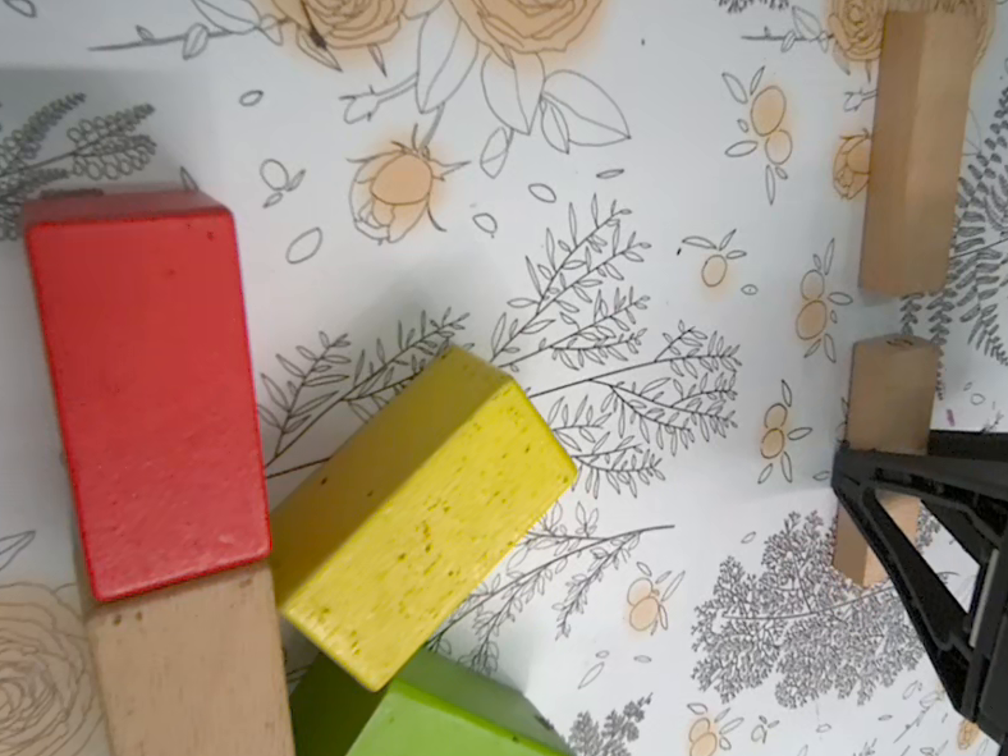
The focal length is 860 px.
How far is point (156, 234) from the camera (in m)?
0.131
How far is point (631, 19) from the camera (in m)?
0.201
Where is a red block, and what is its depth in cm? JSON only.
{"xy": [132, 256], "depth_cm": 13.0}
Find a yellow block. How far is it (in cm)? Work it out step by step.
Pixel: (448, 475)
Edges: (344, 445), (483, 580)
Size in the image = √((483 - 344)² + (580 - 445)²) = 194 px
Physical size ≈ 3.9 cm
Depth = focal length × physical size / size in the image = 860 × 3.9 / 194 = 17.3 cm
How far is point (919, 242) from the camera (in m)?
0.257
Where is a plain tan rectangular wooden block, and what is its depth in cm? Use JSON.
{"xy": [925, 42], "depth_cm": 23.8}
